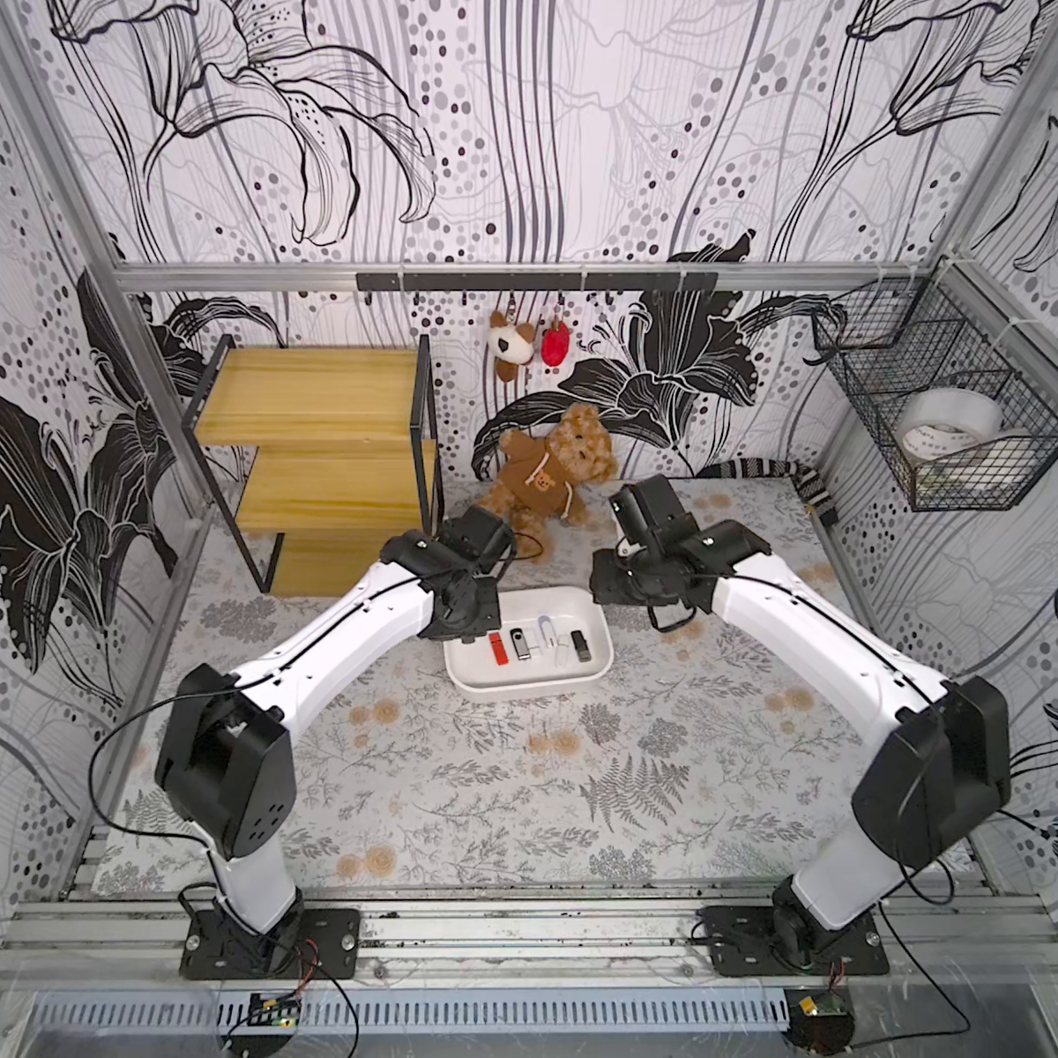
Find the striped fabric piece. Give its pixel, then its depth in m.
(808, 479), 1.231 m
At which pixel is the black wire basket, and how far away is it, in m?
(967, 408), 0.739 m
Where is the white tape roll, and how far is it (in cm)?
(942, 420), 73.5 cm
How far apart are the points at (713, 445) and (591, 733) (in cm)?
61.4
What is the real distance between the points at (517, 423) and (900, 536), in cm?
66.0
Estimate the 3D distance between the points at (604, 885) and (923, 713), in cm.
50.3
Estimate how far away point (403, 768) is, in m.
0.895
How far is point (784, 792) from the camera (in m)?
0.864
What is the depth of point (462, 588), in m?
0.618
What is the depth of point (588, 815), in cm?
85.0
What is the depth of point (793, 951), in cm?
66.7
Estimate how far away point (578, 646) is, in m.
1.005
